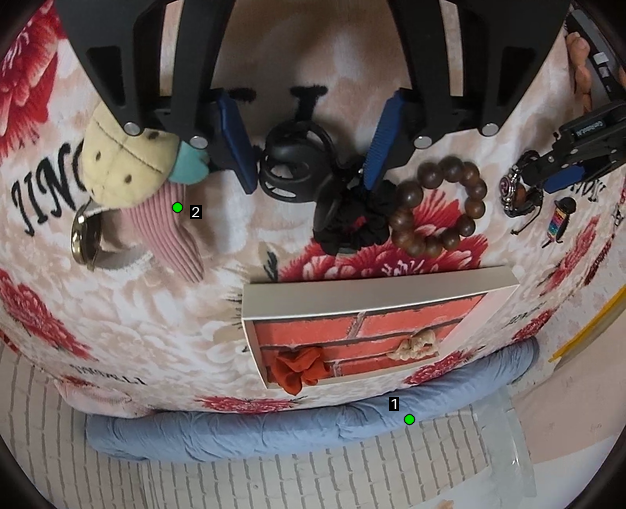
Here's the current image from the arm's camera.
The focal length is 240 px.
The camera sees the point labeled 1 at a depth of 0.649 m.
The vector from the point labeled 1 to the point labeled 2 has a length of 0.915 m.
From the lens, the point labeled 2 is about 0.108 m away.
